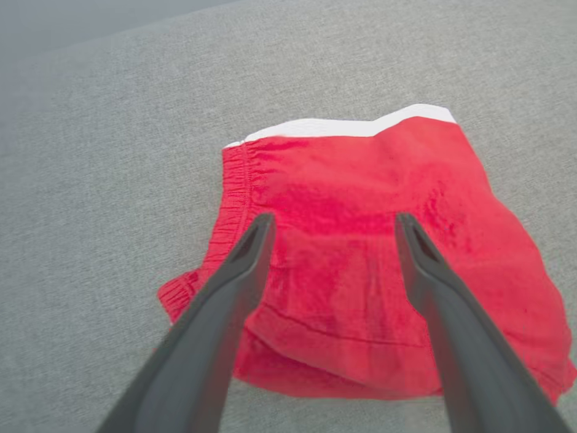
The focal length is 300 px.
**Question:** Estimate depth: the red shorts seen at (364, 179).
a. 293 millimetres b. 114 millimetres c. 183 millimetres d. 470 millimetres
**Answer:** c

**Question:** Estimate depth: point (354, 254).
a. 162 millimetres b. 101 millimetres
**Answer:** a

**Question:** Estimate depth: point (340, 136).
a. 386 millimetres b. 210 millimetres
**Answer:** b

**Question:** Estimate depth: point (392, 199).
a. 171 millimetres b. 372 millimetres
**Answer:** a

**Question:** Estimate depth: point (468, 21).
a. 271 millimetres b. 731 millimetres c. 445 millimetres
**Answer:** a

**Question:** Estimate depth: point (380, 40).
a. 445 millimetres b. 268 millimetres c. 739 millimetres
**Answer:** b

